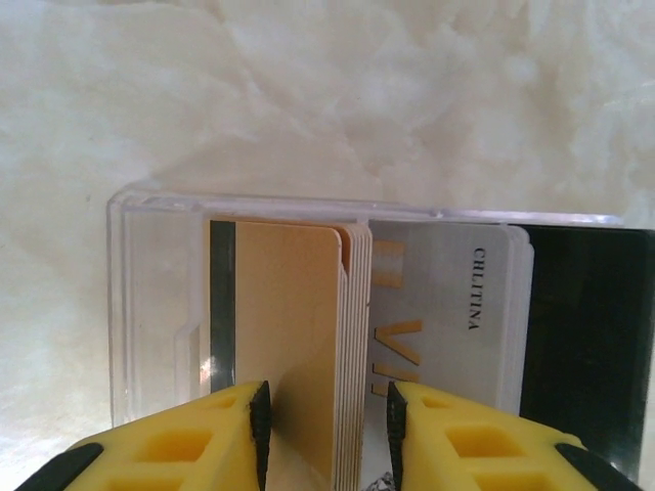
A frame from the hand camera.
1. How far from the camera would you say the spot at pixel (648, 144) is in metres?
0.201 m
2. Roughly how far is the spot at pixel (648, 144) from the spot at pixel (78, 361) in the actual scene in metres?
0.262 m
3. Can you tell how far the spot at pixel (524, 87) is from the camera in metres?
0.165 m
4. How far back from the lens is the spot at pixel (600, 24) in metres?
0.179 m
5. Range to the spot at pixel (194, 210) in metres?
0.119 m
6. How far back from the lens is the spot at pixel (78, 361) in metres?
0.111 m
